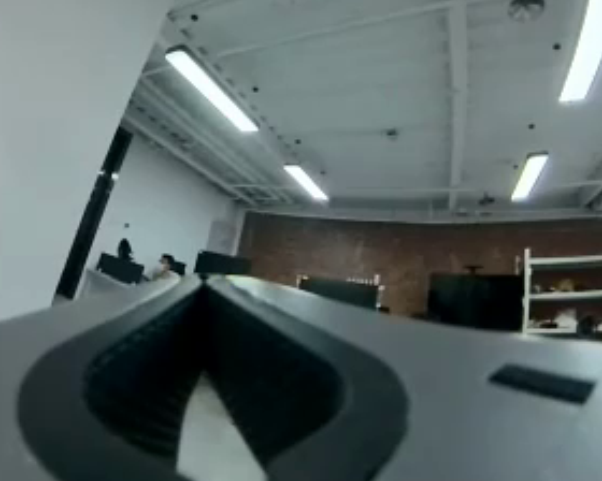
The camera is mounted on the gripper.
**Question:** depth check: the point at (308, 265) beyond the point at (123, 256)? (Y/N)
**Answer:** Y

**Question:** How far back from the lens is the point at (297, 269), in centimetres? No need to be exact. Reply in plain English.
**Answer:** Maybe 544 centimeters.

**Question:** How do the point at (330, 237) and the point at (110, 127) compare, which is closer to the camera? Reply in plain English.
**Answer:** The point at (110, 127).

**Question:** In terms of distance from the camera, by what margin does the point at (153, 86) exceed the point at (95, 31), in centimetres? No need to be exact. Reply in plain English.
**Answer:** That's about 182 centimeters.

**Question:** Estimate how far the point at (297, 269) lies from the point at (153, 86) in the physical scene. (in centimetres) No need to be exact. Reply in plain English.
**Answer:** roughly 363 centimeters

